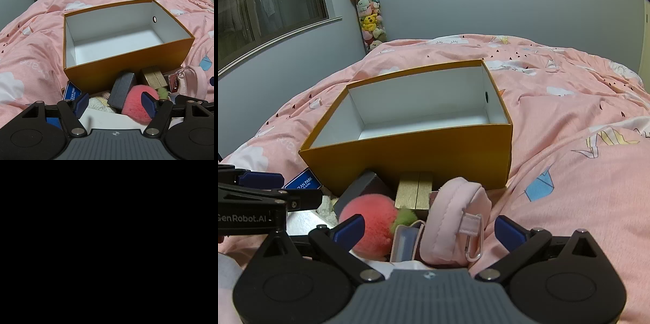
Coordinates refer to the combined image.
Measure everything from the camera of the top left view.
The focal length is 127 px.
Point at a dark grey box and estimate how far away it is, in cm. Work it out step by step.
Location: (121, 90)
Endpoints: (112, 107), (131, 72)
Span in pixels = sqrt((131 - 112)^2 + (107 - 72)^2) = 40 px
Actual span ≈ 7.9 cm
Depth = focal length * actual span / span in pixels = 127 * 7.9 / 40 = 25.1 cm
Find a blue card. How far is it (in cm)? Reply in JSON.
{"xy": [71, 91], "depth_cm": 22.7}
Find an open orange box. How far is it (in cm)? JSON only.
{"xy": [132, 63], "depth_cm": 25.3}
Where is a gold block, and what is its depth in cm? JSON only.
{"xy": [154, 78], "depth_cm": 26.4}
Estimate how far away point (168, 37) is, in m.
0.362
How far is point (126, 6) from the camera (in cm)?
37.1
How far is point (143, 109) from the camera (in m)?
0.206
